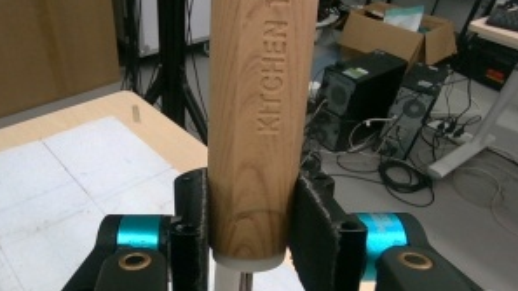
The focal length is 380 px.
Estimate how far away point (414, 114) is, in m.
1.550
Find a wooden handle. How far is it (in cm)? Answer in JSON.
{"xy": [264, 7], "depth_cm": 8.7}
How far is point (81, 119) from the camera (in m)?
0.705
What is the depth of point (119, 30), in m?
2.141
